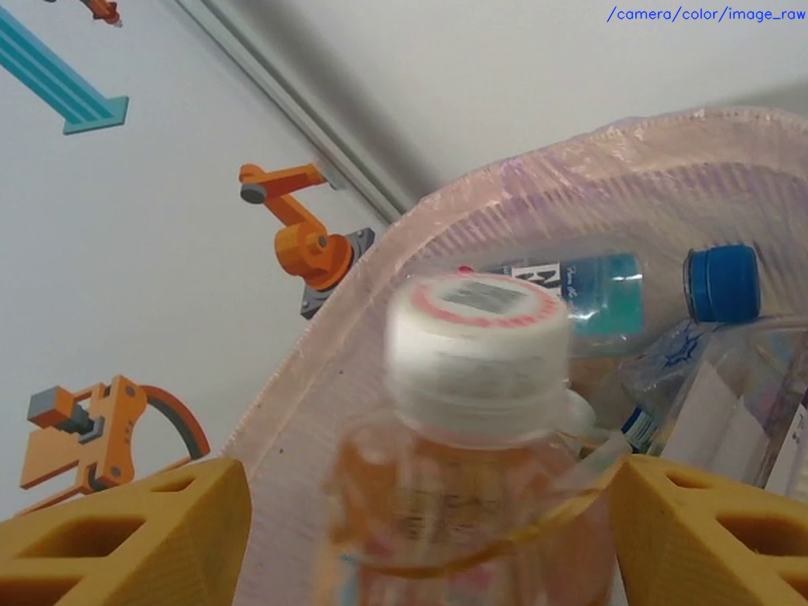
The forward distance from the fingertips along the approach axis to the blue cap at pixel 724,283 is 4.7 inches.
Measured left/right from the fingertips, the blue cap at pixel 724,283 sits 4.6 inches to the right.
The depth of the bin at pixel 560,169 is 10.2 inches.
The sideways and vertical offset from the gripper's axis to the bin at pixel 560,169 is 2.5 inches to the right and 0.4 inches up.
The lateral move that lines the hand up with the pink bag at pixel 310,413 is 2.5 inches to the left.
